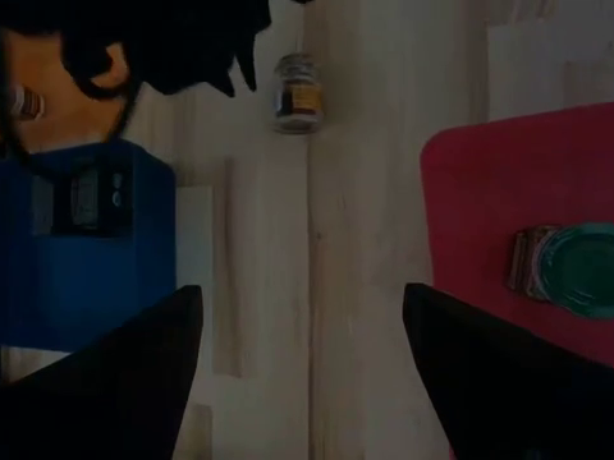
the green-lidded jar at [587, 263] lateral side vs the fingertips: Right
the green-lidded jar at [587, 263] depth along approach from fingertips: 8.2 centimeters
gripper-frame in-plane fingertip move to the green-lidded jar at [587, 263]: 14.2 centimeters to the right, 2.5 centimeters down
